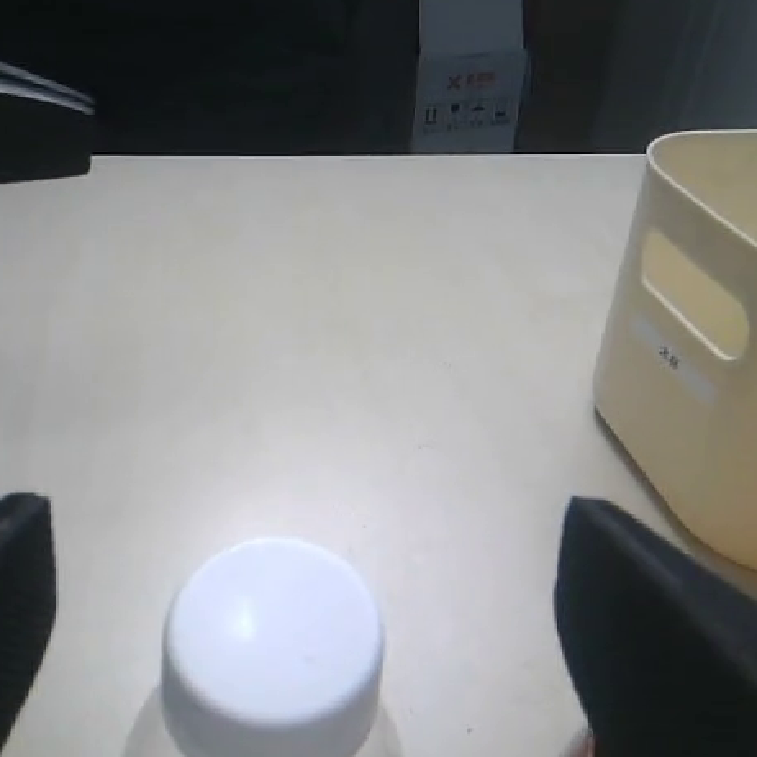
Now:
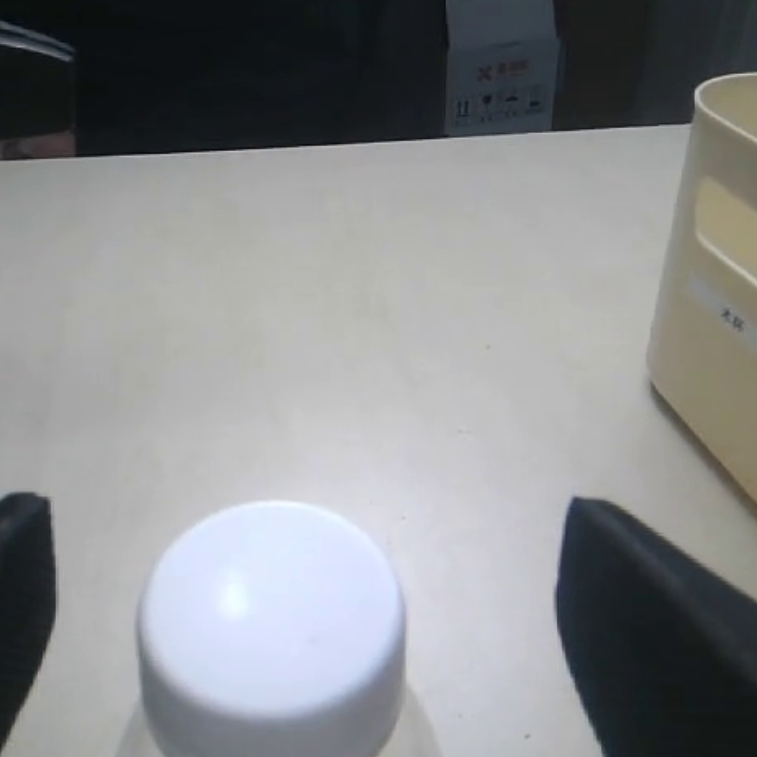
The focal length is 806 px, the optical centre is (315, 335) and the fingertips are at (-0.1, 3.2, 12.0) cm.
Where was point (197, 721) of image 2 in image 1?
[216, 726]
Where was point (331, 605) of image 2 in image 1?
[325, 630]
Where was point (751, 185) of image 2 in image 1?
[691, 242]
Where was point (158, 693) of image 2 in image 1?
[182, 702]
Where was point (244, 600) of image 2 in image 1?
[254, 625]
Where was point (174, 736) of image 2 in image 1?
[196, 739]
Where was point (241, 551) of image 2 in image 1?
[250, 582]
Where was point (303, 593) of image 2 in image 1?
[302, 620]
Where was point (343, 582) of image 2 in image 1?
[334, 611]
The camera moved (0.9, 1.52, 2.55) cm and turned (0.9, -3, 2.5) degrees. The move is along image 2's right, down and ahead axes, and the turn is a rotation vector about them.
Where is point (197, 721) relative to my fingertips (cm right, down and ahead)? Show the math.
Same point in image 1: (216, 726)
Lens distortion: small
Without the rotation = (216, 726) rotated by (-0.9, 3, -2.5) degrees = (275, 743)
Disparity in x = 275 − 197 = 78 px
Pixels from centre = 275 − 315 = -40 px
Depth = (focal length × move right − pixels from centre × move ahead) ÷ disparity = (806 × 0.9 − (-40) × 2.55) ÷ 78 = (725.4 − (-102)) ÷ 78 = 827.4 ÷ 78 = 10.6 cm
Right of the camera = (x − centre x) × depth ÷ focal length = (197 − 315) × 10.6 ÷ 806 = -1.6 cm
Down from the camera = (y − centre y) × depth ÷ focal length = (721 − 335) × 10.6 ÷ 806 = 5.1 cm
From the fingertips = (right, down, depth) − fingertips = (-1.6, 5.1, 10.6) − (-0.1, 3.2, 12.0) = (-1.5, 1.9, -1.4) cm
Between the fingers? maybe
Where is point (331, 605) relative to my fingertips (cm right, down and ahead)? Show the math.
Same point in image 1: (325, 630)
Lens distortion: small
Without the rotation = (325, 630) rotated by (-0.9, 3, -2.5) degrees = (381, 644)
Disparity in x = 381 − 331 = 50 px
Pixels from centre = 381 − 315 = 66 px
Depth = (focal length × move right − pixels from centre × move ahead) ÷ disparity = (806 × 0.9 − 66 × 2.55) ÷ 50 = (725.4 − 168.3) ÷ 50 = 557.1 ÷ 50 = 11.1 cm
Right of the camera = (x − centre x) × depth ÷ focal length = (331 − 315) × 11.1 ÷ 806 = 0.2 cm
Down from the camera = (y − centre y) × depth ÷ focal length = (605 − 335) × 11.1 ÷ 806 = 3.7 cm
From the fingertips = (right, down, depth) − fingertips = (0.2, 3.7, 11.1) − (-0.1, 3.2, 12.0) = (0.3, 0.5, -0.9) cm
Between the fingers? yes
